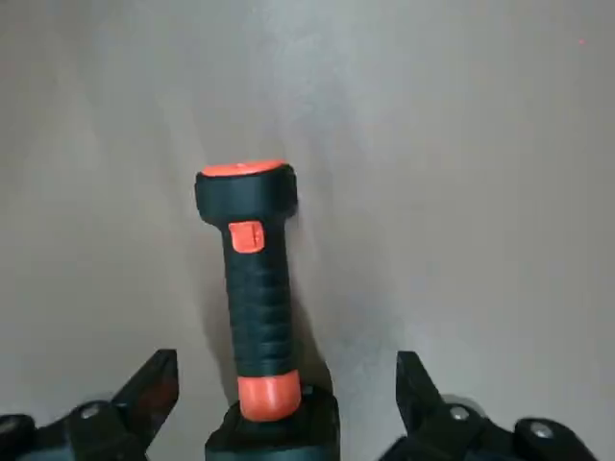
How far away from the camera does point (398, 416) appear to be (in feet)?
0.855

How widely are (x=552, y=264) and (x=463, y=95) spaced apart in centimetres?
12.4

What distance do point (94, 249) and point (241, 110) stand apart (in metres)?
0.131

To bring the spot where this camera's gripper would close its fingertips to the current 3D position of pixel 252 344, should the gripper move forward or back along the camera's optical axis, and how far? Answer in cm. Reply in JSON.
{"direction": "forward", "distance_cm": 2.2}

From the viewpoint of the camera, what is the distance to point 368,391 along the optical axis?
0.845ft

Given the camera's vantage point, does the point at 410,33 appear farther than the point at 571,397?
No

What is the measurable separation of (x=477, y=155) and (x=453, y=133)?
21 mm

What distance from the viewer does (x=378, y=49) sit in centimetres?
21.9

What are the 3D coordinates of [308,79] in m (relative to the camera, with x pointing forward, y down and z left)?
(0.222, -0.094, 0.000)

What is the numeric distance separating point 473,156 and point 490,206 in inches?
1.33

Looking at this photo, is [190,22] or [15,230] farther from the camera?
[15,230]

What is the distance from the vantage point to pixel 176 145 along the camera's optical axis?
229 millimetres

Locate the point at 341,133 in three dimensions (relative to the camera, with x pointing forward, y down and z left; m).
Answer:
(0.228, -0.063, -0.020)

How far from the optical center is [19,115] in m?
0.227

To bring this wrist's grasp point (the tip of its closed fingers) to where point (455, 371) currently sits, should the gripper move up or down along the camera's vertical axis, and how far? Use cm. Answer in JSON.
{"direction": "down", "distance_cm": 4.2}

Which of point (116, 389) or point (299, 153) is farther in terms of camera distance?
point (116, 389)

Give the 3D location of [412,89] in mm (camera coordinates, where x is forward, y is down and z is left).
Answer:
(223, -88, -62)

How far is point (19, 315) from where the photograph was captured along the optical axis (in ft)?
0.817

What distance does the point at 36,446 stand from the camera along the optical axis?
9.2cm

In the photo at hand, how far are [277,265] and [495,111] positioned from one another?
0.536 ft

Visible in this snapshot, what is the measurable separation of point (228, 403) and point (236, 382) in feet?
0.057

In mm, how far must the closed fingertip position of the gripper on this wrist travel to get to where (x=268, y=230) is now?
57

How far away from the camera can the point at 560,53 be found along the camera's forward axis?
8.64 inches

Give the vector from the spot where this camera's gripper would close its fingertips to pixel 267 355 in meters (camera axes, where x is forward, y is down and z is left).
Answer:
(0.022, 0.007, 0.012)

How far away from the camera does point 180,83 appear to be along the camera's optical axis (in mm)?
223
